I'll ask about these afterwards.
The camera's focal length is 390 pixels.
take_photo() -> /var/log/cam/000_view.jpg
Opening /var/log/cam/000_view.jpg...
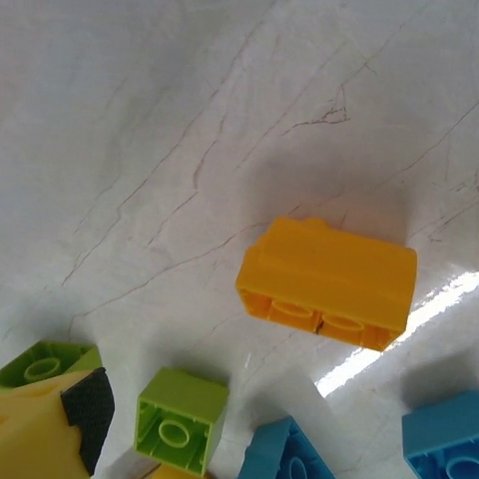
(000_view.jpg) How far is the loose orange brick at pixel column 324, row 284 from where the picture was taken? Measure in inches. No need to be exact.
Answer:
4 in
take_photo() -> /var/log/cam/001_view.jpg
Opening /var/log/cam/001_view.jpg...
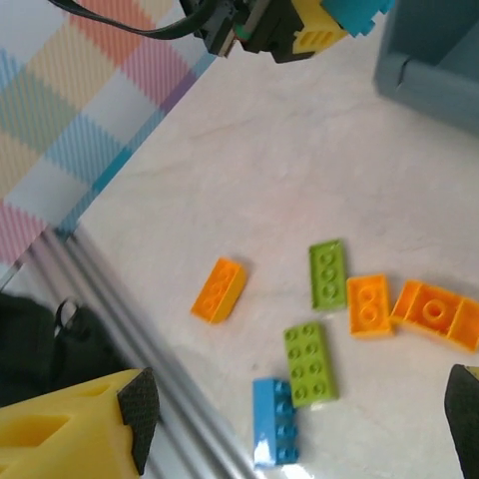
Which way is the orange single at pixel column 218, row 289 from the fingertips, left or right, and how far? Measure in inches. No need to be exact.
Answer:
3 in left
